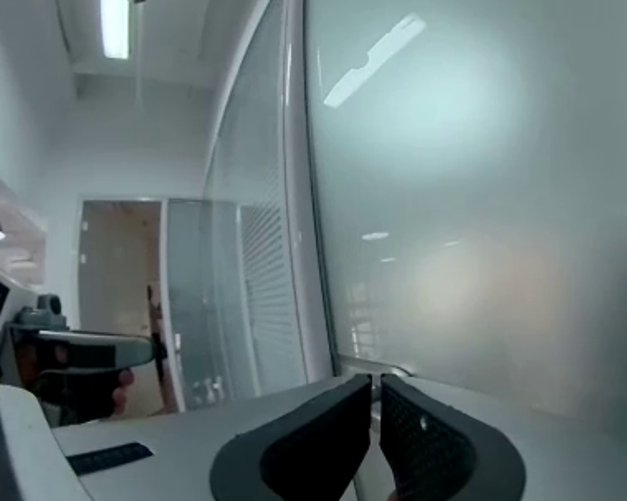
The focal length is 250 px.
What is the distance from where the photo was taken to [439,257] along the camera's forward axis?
0.228m

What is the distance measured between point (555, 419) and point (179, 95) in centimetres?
341.9

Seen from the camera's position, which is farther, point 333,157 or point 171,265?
point 171,265

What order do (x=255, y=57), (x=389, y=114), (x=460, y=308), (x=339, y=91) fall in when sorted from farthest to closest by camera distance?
(x=255, y=57) → (x=339, y=91) → (x=389, y=114) → (x=460, y=308)

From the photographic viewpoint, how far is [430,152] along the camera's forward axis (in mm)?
233

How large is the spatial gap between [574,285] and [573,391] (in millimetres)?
83

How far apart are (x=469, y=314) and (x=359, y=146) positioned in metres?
0.269

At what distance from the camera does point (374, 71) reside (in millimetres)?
307

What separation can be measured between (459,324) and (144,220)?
3.133 meters

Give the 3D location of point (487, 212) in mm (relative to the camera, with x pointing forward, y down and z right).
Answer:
(181, -34, 148)

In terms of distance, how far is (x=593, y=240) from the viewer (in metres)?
0.104

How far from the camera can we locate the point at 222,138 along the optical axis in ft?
4.456

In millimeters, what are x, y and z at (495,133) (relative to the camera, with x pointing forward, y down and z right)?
(168, -104, 153)

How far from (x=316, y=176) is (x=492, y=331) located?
14.87 inches

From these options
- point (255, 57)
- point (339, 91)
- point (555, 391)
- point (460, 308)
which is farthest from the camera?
point (255, 57)

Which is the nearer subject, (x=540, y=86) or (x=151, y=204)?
(x=540, y=86)

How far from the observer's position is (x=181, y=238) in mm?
2380

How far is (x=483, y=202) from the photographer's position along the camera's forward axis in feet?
0.600

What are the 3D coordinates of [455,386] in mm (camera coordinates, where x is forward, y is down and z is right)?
(204, 138, 137)

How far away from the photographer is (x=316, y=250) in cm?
42.6

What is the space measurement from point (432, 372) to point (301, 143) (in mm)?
433

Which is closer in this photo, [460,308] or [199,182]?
[460,308]

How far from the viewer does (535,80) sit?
128 mm
